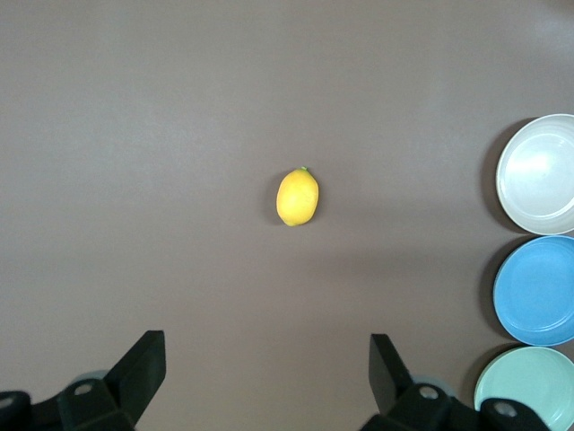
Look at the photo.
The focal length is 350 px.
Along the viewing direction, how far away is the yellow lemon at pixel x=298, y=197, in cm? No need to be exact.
51
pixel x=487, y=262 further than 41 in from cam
No.
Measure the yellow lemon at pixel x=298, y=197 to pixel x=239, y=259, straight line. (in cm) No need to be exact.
16
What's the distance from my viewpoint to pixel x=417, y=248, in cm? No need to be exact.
60
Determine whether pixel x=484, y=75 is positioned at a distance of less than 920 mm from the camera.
Yes.
